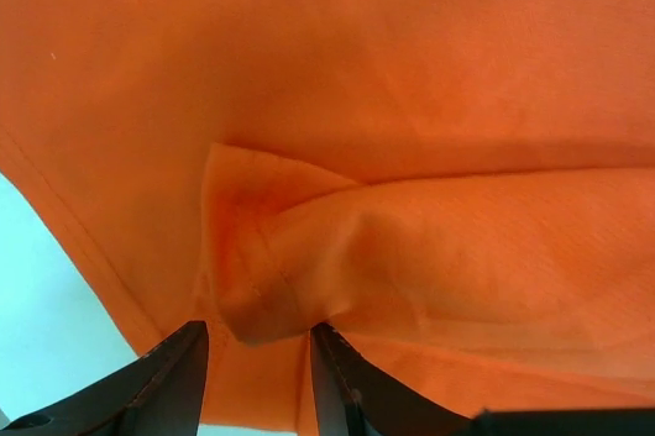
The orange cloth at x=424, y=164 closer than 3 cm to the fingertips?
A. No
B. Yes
A. No
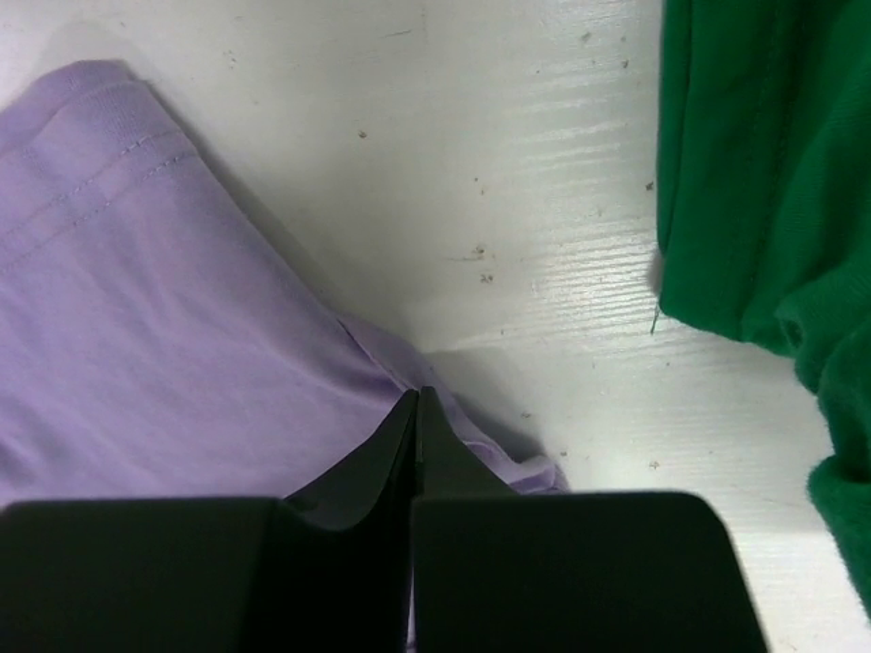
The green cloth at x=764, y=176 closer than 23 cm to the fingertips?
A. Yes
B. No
A. Yes
